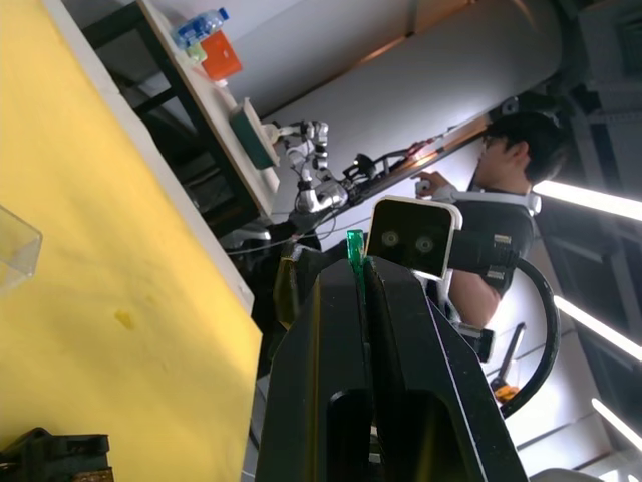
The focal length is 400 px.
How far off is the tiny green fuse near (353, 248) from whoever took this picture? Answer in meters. Roughly 0.101 meters.
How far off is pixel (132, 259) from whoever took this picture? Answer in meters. Roughly 0.383 meters.
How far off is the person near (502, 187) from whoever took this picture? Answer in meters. Roughly 0.978 meters.
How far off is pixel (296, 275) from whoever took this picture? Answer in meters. Roughly 0.191 meters.
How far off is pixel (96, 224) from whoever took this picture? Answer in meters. Roughly 0.354 meters.
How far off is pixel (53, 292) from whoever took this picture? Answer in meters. Roughly 0.266 meters.
